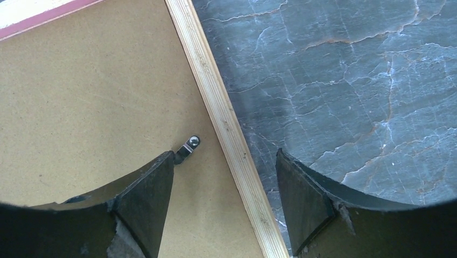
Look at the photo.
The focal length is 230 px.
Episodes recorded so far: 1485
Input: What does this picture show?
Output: A gripper's two dark fingers reach in over a flat brown board with a pale wooden edge and a small metal clip, lying on a grey-blue veined stone-like surface.
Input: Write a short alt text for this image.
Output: Dark gripper fingers above a wood-edged brown panel on a veined grey surface.
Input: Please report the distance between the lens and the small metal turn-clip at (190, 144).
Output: 159 mm, roughly.
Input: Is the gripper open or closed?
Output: The gripper is open.
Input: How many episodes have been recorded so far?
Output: 1485 episodes
